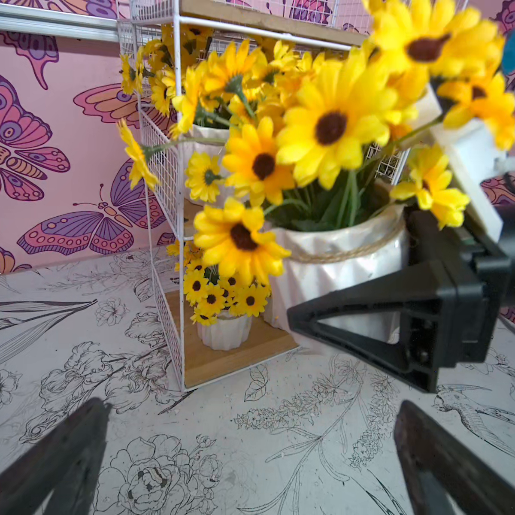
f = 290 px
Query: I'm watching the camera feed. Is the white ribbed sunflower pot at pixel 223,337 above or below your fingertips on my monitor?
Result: above
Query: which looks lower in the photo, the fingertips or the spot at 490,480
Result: the spot at 490,480
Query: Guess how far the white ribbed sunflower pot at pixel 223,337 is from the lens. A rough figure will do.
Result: 446 mm
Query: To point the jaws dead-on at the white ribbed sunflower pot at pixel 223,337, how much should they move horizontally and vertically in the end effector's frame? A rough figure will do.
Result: 44 mm left, then 223 mm down
